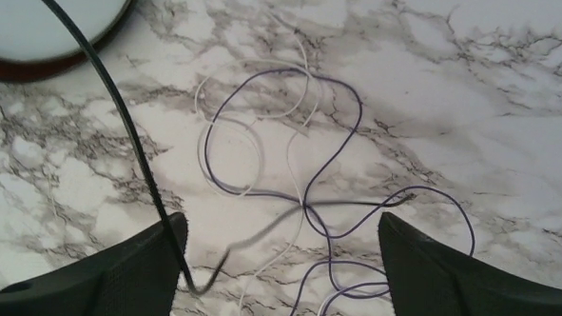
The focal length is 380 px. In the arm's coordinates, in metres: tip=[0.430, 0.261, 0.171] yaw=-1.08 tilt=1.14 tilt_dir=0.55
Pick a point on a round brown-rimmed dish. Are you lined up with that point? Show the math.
Round brown-rimmed dish: pixel (0, 69)
Where the gripper would land if lowered straight down: (310, 249)
Offset right in the image ≈ -0.276 m
Offset up in the image ≈ 0.160 m
Image right, in the arm's axes = (cos(yaw), sin(yaw)) = (cos(-1.08), sin(-1.08)) = (0.471, -0.882)
Image up, in the arm's axes = (-sin(yaw), cos(yaw)) = (0.882, 0.471)
Move = offset right × image right + offset up × image up = -0.276 × (0.471, -0.882) + 0.160 × (0.882, 0.471) = (0.011, 0.319) m
Target = tip + move = (0.430, 0.261) + (0.011, 0.319) = (0.441, 0.580) m
Distance to move = √(0.011² + 0.319²) = 0.319 m
Lined up (within 0.02 m)? 0.319 ≥ 0.02, so no
